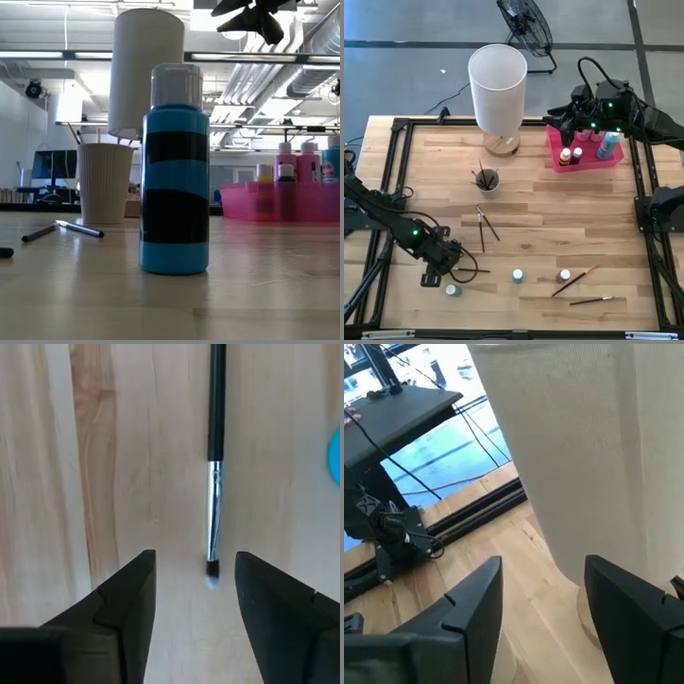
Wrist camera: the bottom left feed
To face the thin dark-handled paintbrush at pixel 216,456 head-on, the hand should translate 9 millimeters right and 36 millimeters up.
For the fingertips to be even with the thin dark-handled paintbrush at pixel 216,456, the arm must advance 27 millimeters.
